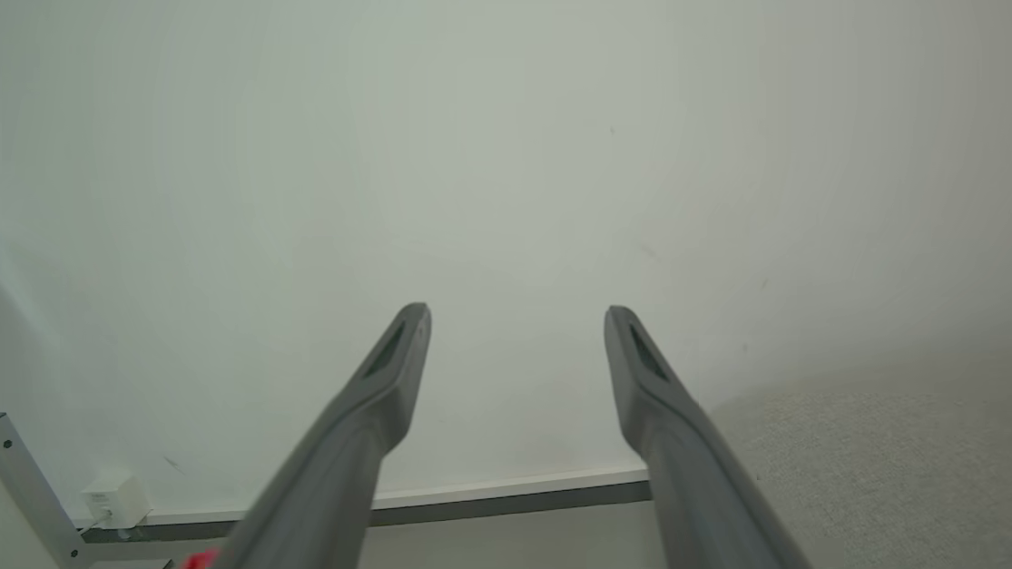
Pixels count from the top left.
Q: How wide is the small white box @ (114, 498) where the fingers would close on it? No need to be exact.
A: 0.10 m.
